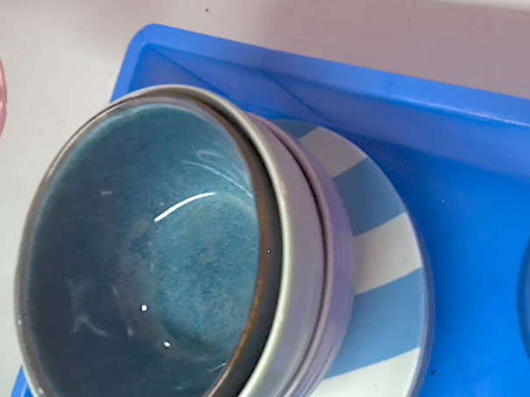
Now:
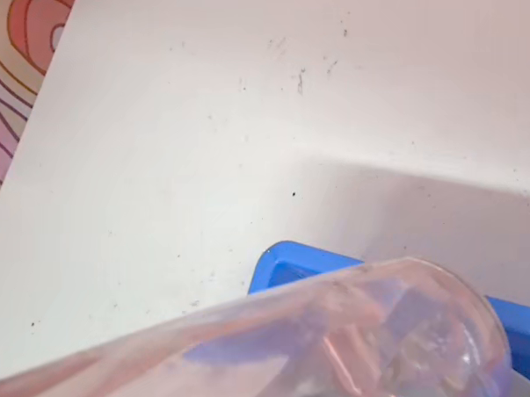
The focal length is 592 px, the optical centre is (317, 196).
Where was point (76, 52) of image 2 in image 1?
out of view
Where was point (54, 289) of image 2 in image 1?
[12, 109]
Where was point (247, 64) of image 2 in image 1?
out of view
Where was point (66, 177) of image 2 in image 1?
[24, 9]
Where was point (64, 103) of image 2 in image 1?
out of view
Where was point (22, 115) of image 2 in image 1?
out of view
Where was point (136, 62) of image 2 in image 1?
out of view
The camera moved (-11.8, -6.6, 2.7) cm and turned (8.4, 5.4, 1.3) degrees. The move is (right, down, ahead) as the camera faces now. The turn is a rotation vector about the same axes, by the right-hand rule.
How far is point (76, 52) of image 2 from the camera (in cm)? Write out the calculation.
In image 1: out of view, so can't triangulate
Depth by eye ≈ 61.1 cm
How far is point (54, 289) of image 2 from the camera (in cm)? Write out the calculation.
In image 1: (12, 109)
Lens distortion: small, but non-square pixels can throw off triangulation
Depth by eye ≈ 52.6 cm
